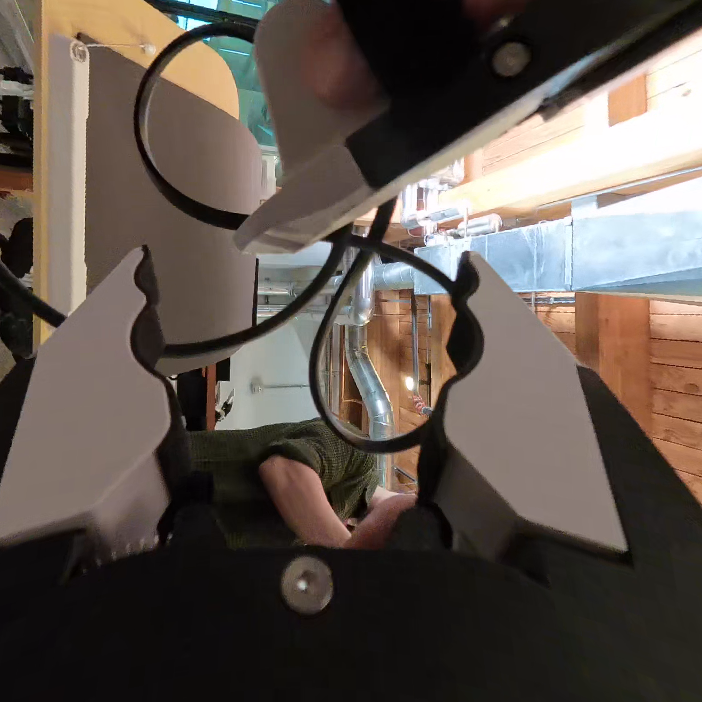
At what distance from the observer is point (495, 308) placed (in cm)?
10.6

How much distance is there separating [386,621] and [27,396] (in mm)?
69

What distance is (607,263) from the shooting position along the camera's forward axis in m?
1.730

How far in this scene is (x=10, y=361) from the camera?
2.898 m

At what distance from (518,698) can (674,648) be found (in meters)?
0.022

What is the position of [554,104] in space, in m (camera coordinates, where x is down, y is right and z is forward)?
(-0.069, 0.055, 0.115)

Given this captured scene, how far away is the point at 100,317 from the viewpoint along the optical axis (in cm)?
9.1

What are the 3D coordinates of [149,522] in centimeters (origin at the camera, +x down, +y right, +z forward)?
(2.8, -3.4, 7.3)

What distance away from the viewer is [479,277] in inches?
4.57

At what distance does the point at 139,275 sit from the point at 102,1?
0.332 meters

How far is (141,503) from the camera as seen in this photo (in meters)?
0.068

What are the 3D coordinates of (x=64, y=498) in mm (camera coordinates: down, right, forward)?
(21, -42, 62)

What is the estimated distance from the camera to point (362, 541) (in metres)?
0.261

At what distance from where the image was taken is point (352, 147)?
0.316 ft

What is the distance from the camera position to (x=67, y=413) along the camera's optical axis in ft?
0.236

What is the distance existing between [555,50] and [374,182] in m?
0.041
